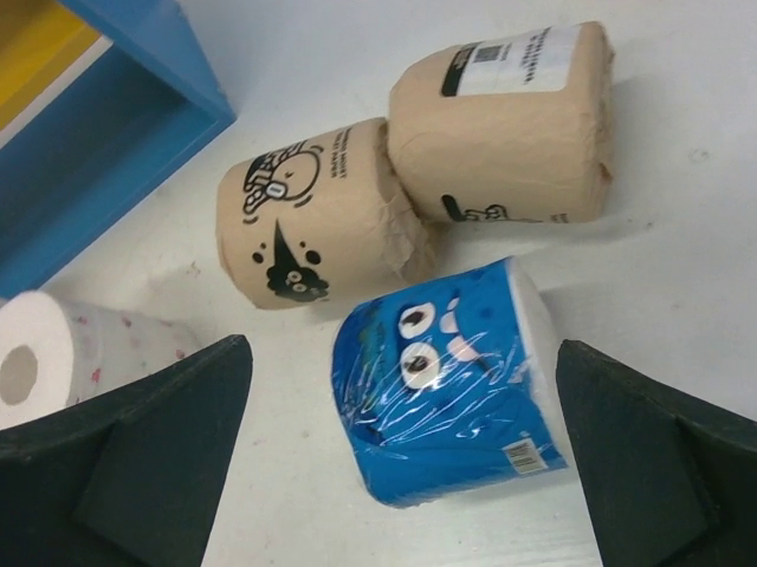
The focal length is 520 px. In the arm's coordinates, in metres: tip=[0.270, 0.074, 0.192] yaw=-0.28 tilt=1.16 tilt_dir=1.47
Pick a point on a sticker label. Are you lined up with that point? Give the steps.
Sticker label: pixel (518, 64)
Spot straight below the gripper: (478, 369)
Error right in the image ≈ 0.023 m
Error up in the image ≈ 0.159 m
Image right, in the arm's axes = (cos(yaw), sin(yaw)) = (cos(-0.28), sin(-0.28)) = (0.961, -0.276)
Image up, in the arm's axes = (-sin(yaw), cos(yaw)) = (0.276, 0.961)
Move = error right × image right + error up × image up = 0.023 × (0.961, -0.276) + 0.159 × (0.276, 0.961) = (0.066, 0.146) m
Target = tip + move = (0.270, 0.074) + (0.066, 0.146) = (0.336, 0.220) m
Length of the move = √(0.066² + 0.146²) = 0.160 m
Lined up (within 0.02 m)? 0.160 ≥ 0.02, so no
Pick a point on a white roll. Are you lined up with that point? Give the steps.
White roll: pixel (59, 351)
Spot straight below the gripper: (478, 369)
Error right in the image ≈ -0.270 m
Error up in the image ≈ 0.018 m
Image right, in the arm's axes = (cos(yaw), sin(yaw)) = (cos(-0.28), sin(-0.28)) = (0.961, -0.276)
Image up, in the arm's axes = (-sin(yaw), cos(yaw)) = (0.276, 0.961)
Move = error right × image right + error up × image up = -0.270 × (0.961, -0.276) + 0.018 × (0.276, 0.961) = (-0.255, 0.092) m
Target = tip + move = (0.270, 0.074) + (-0.255, 0.092) = (0.015, 0.166) m
Length of the move = √((-0.255)² + 0.092²) = 0.271 m
Lined up (within 0.02 m)? 0.271 ≥ 0.02, so no
